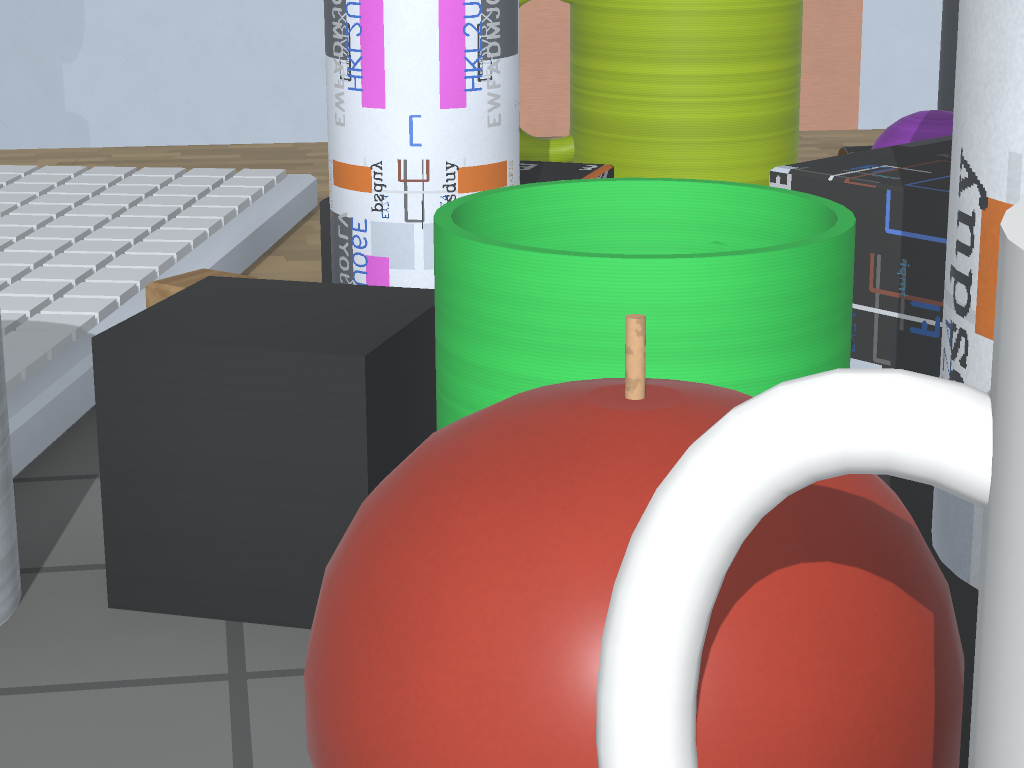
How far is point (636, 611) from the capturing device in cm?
19.9

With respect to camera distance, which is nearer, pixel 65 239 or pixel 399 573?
pixel 399 573

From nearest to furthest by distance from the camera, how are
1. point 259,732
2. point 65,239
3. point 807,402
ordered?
point 807,402
point 259,732
point 65,239

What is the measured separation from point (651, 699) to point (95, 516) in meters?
0.265

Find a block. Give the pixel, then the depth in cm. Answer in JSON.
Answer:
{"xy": [252, 438], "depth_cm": 37.6}

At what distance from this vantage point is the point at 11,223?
0.671 m

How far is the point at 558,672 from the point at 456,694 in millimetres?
12

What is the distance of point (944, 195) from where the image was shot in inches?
15.66

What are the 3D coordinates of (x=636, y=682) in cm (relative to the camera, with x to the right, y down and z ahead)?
(1.2, 2.9, 20.1)

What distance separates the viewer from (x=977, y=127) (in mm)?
281

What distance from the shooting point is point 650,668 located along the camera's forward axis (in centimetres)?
20.0

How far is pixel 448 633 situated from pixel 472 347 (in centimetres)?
11.4

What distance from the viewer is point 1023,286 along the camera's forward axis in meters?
0.176

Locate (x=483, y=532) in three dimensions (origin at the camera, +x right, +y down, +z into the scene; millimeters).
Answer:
(-3, 17, 235)

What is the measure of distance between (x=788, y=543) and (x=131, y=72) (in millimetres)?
3807

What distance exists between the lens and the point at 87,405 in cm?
51.5

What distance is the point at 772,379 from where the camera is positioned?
0.332 m
